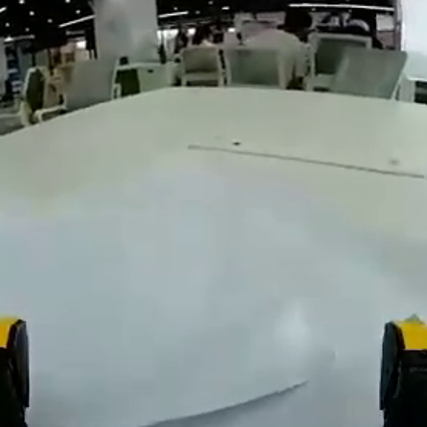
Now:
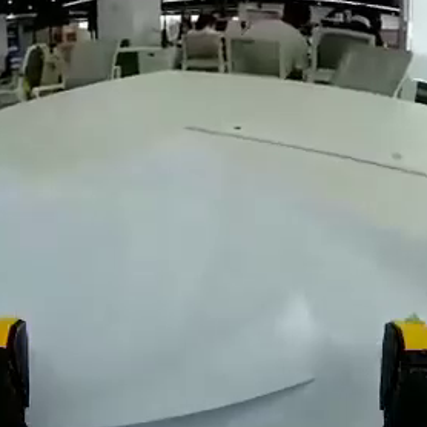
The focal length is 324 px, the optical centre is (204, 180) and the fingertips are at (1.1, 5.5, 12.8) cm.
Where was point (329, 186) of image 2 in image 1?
[326, 196]
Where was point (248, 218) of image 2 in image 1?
[245, 232]
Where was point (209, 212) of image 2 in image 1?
[209, 228]
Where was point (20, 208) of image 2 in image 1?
[28, 233]
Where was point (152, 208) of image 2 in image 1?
[154, 227]
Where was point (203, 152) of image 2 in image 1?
[203, 169]
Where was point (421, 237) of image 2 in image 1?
[417, 240]
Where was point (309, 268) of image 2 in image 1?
[305, 276]
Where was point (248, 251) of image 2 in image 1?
[245, 263]
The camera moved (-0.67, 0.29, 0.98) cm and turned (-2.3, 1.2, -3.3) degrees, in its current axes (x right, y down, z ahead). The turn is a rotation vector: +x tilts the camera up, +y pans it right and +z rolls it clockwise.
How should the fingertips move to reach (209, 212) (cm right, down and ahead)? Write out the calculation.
Same point in image 1: (209, 228)
Lens distortion: small
Corrected for the turn = (209, 228) rotated by (2.3, -1.2, 3.3) degrees = (200, 215)
Shift in x = 200 - 209 = -9 px, too small to triangulate
Estimated depth ≈ 22.3 cm
Right of the camera = (x - centre x) · depth / focal length = (209 - 204) · 22.3 / 324 = 0.3 cm
Down from the camera = (y - centre y) · depth / focal length = (212 - 180) · 22.3 / 324 = 2.2 cm
From the fingertips = (right, down, depth) - fingertips = (0.3, 2.2, 22.3) - (1.1, 5.5, 12.8) = (-0.8, -3.3, 9.5) cm
Between the fingers? no
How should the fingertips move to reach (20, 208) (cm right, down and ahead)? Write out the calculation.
Same point in image 1: (28, 233)
Lens distortion: too large to triangulate
Estimated depth ≈ 22.2 cm
Right of the camera ≈ -14.3 cm
Down from the camera ≈ 2.2 cm
From the fingertips = (right, down, depth) - fingertips = (-14.3, 2.2, 22.2) - (1.1, 5.5, 12.8) = (-15.4, -3.3, 9.4) cm
Between the fingers? no
